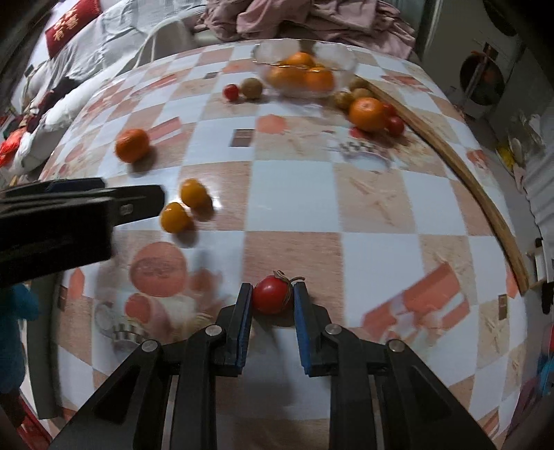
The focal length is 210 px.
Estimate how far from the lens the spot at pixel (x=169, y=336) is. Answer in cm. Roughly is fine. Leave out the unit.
12
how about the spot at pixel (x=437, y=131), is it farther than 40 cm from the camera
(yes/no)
No.
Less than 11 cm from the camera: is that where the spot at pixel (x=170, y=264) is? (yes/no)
No.
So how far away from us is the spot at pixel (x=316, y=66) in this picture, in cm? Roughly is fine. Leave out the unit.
20
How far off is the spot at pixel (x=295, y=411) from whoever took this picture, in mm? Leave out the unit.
98
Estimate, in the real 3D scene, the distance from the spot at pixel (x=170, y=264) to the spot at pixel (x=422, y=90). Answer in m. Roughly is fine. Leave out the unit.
0.42
